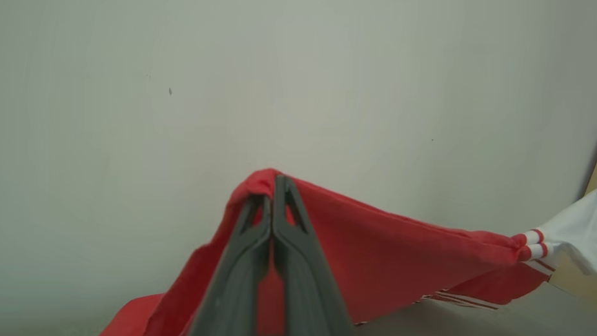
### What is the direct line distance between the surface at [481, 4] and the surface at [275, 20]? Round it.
17 in.

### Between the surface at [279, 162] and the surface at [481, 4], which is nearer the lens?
The surface at [279, 162].

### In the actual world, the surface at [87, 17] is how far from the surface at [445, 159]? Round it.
28 in.

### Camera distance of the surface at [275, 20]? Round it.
17 in.

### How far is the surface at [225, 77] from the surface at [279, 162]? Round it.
6 in.

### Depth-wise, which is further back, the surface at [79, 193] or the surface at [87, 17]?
The surface at [79, 193].

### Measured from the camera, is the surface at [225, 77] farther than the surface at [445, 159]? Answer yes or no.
No.

